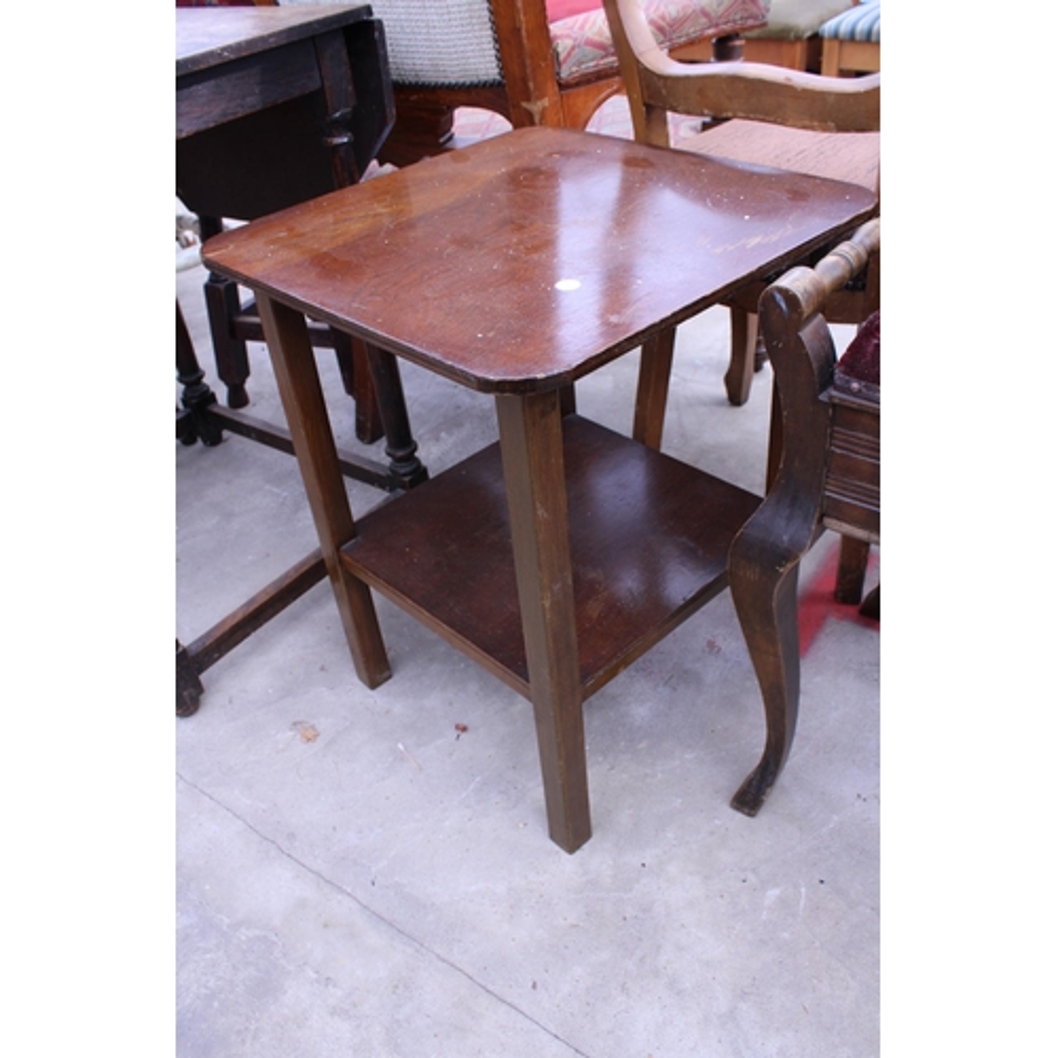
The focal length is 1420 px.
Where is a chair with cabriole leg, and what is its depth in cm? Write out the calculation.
Position in the image: (809, 479)
Edge pixels: (754, 813), (860, 229)
Apparent size = √((860 - 754)² + (813 - 229)²) = 594 px
Physical size ≈ 63.3 cm
Distance = focal length × physical size / apparent size = 1420 × 63.3 / 594 = 151.3 cm
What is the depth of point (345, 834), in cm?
190.7
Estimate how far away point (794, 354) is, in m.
1.48
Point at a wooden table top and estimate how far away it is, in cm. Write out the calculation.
Position in the image: (534, 248)
Edge pixels: (210, 267), (870, 210)
Apparent size = √((870 - 210)² + (267 - 210)²) = 662 px
Physical size ≈ 75.5 cm
Distance = focal length × physical size / apparent size = 1420 × 75.5 / 662 = 161.9 cm
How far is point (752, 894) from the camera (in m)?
1.77
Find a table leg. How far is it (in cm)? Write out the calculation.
Position in the image: (546, 604)
Edge pixels: (525, 396), (572, 849)
Apparent size = √((572 - 525)² + (849 - 396)²) = 455 px
Physical size ≈ 50.5 cm
Distance = focal length × physical size / apparent size = 1420 × 50.5 / 455 = 157.6 cm
